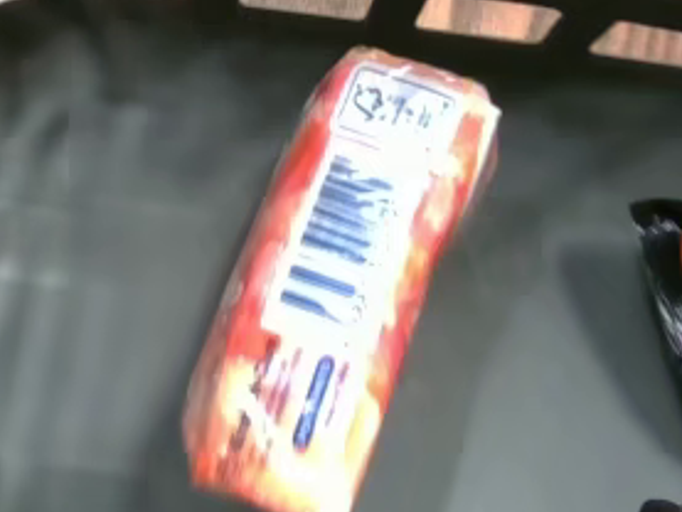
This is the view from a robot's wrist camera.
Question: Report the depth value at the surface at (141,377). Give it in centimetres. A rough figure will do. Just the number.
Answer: 17

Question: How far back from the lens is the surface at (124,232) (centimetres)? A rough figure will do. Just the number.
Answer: 17

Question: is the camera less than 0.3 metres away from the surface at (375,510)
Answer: Yes.

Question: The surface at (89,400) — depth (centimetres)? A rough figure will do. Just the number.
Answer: 17

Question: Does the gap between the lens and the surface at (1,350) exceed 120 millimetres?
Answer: Yes.

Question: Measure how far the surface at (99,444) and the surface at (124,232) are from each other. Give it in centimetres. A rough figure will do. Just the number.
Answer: 5

